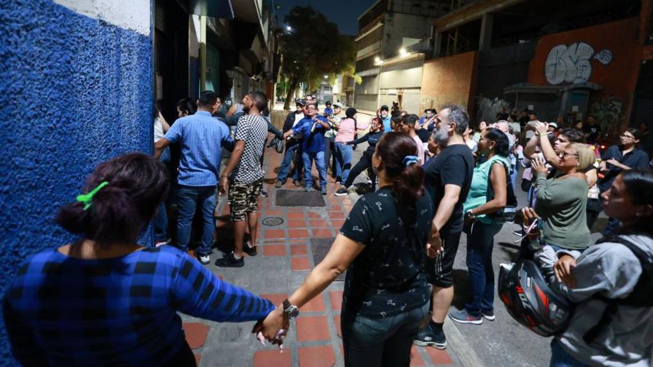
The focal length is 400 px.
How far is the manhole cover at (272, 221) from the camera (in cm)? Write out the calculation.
Edge pixels: (261, 221), (284, 221)
True span ≈ 34.8 cm
Span in the image = 284 − 261 = 23 px
Depth = focal length × true span / span in the image = 400 × 34.8 / 23 = 605.2 cm
